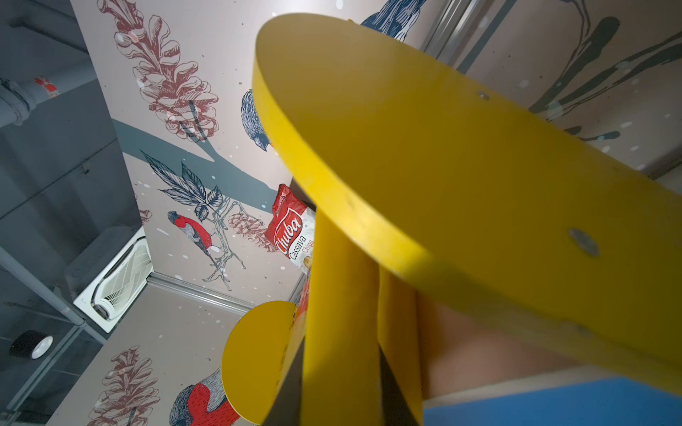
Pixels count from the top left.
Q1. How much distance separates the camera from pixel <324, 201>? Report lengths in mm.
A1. 62 mm

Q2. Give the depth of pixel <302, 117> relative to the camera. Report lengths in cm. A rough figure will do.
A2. 7 cm

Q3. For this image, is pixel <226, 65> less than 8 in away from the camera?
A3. no

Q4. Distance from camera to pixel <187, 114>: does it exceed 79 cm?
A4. no

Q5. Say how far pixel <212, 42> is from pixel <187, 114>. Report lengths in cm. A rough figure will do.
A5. 16 cm

